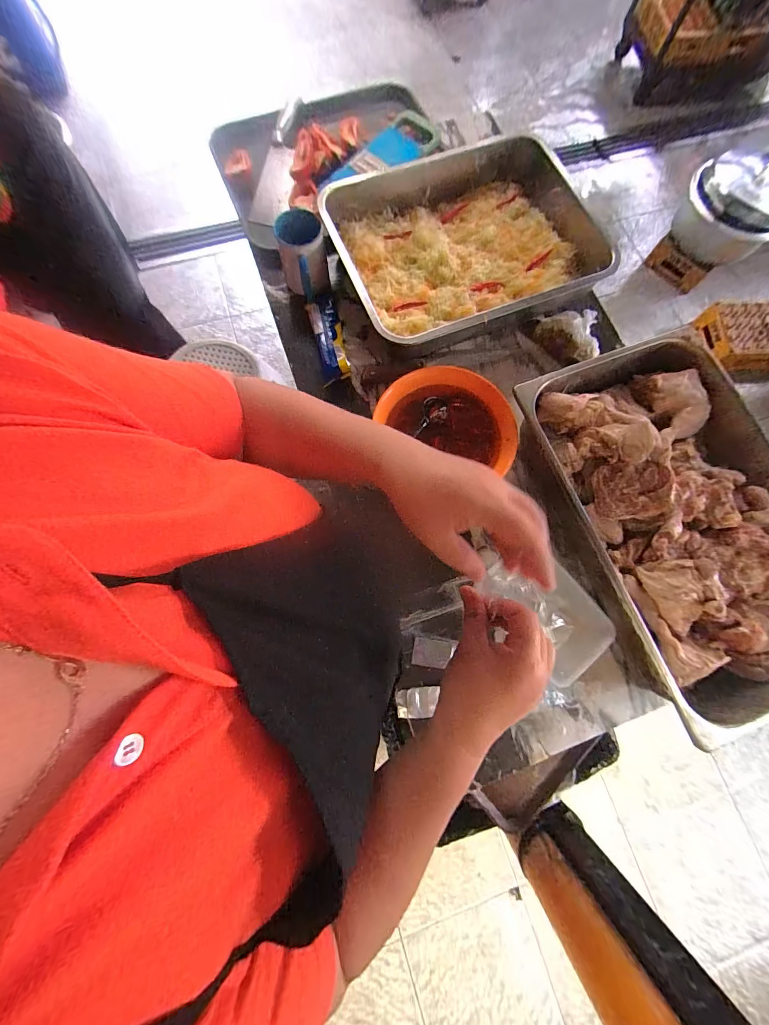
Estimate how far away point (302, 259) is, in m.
0.586
